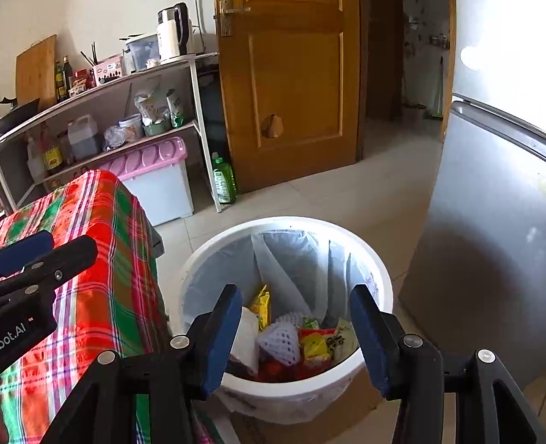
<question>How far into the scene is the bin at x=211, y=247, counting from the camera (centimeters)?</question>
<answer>That's 33.1 cm.</answer>
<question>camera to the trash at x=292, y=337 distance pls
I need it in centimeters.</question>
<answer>Looks like 31.8 cm.</answer>
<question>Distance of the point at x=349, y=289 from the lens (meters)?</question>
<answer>Its depth is about 0.341 m.</answer>
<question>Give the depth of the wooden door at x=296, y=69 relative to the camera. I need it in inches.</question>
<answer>The depth is 43.7 in.</answer>
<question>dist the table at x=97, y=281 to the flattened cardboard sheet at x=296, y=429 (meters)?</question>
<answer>Approximately 0.529 m.</answer>
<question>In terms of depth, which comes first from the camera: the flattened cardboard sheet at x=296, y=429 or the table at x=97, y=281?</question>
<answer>The table is nearer the lens.</answer>
